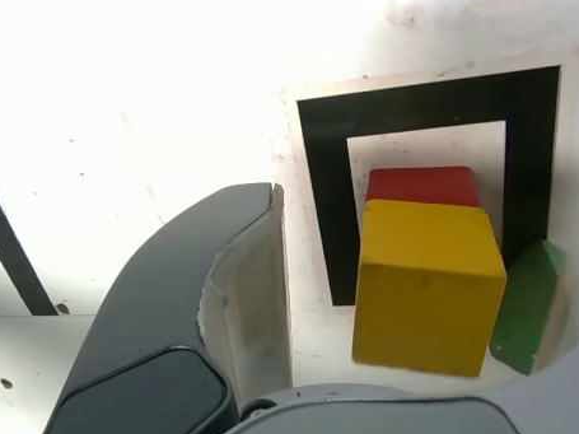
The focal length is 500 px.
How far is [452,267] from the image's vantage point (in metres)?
0.138

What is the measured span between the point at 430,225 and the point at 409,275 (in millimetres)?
26

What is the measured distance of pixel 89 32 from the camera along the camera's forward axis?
0.678 ft

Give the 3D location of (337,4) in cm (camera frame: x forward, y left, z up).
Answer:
(18.5, -1.8, 7.8)

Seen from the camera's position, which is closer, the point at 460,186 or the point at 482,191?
the point at 460,186

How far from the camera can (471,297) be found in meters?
0.139

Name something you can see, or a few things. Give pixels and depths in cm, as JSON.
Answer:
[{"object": "yellow cube", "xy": [428, 287], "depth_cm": 14.1}, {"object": "green cube", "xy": [526, 306], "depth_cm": 19.7}, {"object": "red cube", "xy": [421, 183], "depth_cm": 19.3}]

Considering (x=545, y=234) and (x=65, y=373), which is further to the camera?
(x=65, y=373)

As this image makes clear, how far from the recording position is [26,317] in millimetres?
303

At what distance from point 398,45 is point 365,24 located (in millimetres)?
14

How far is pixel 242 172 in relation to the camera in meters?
0.225

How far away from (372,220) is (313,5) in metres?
0.085

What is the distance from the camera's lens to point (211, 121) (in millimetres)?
216

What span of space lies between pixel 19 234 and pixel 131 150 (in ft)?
0.309

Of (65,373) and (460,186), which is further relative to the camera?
(65,373)

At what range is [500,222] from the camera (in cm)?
21.5

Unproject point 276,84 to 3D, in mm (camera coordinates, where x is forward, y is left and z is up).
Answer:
(203, 5, 53)

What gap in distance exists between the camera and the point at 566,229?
0.211 meters
